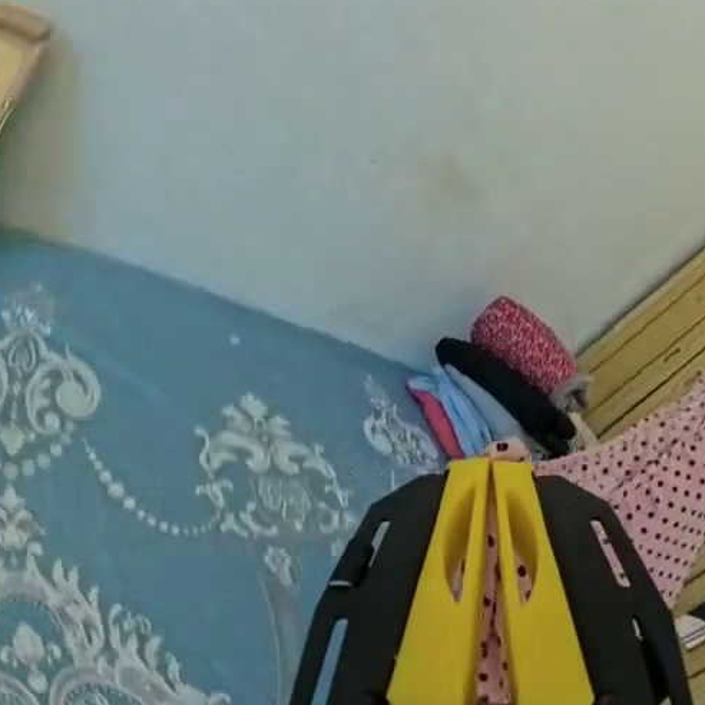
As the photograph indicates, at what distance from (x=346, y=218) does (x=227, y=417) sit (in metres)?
0.469

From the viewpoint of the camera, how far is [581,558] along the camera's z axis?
6.8 cm

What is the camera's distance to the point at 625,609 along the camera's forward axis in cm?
5.3

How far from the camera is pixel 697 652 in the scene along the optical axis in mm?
829

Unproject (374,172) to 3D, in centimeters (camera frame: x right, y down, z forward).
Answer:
(2.4, -35.9, 80.6)

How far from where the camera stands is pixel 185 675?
0.295 metres

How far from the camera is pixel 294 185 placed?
2.527ft

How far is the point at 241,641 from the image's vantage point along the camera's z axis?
35.3cm

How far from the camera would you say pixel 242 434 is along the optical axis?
0.602m

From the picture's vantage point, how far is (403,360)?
3.956 ft

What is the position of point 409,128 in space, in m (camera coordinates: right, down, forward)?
(0.077, -0.442, 0.759)

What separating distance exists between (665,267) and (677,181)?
0.493m

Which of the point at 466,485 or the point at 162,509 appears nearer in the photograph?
the point at 466,485

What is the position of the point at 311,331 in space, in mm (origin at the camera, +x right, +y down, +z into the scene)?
(-96, -50, 985)

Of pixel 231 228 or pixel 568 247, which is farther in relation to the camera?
pixel 568 247

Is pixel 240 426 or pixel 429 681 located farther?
pixel 240 426

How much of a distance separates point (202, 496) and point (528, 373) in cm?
73.5

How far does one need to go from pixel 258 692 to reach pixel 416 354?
39.73 inches

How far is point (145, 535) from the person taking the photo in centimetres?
39.6

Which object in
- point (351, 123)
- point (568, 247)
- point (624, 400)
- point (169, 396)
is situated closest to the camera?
point (169, 396)

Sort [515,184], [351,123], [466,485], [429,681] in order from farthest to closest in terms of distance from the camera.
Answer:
1. [515,184]
2. [351,123]
3. [466,485]
4. [429,681]

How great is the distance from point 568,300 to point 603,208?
38.3 centimetres

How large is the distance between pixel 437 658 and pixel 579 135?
3.688ft
